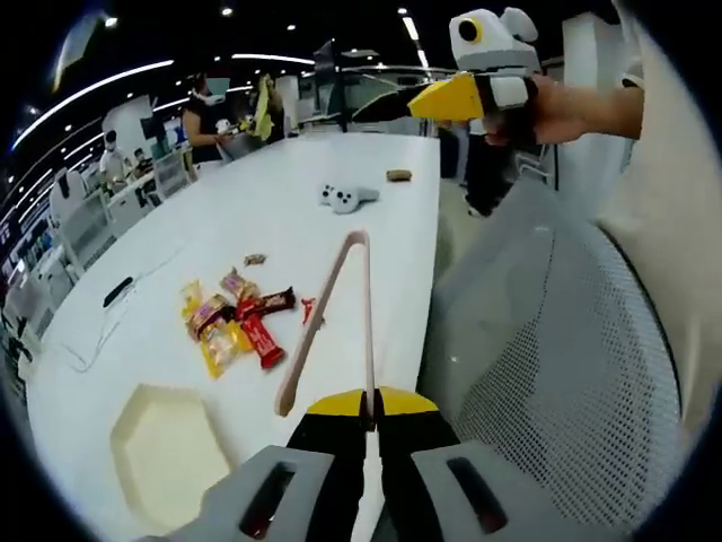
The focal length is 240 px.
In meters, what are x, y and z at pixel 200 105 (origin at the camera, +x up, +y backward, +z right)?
(1.047, -0.908, -1.009)

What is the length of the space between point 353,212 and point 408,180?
0.926ft

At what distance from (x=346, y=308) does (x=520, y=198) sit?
0.882 feet

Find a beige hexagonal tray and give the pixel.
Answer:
[169, 452]

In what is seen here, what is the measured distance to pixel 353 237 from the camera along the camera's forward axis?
0.635ft

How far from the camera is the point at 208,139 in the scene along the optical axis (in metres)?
1.034

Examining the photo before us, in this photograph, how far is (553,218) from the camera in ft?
0.585

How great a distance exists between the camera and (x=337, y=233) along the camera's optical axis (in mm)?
481

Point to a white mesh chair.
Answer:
(564, 373)

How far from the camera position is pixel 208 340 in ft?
0.894

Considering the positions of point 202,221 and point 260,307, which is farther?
point 202,221

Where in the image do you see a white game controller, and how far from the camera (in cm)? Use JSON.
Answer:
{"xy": [344, 198], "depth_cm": 53.4}

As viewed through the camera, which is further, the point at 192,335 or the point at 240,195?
the point at 240,195

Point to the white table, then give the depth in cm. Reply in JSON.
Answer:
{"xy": [305, 226], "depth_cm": 50.8}

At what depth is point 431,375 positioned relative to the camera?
0.897ft

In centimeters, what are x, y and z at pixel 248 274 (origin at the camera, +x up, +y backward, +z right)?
(0.3, -39.3, -20.8)

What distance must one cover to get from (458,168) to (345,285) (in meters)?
3.063

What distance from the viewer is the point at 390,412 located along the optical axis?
0.271 ft

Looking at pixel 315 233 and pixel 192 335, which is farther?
pixel 315 233

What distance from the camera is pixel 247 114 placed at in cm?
114.1

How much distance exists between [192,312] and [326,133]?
174.2cm
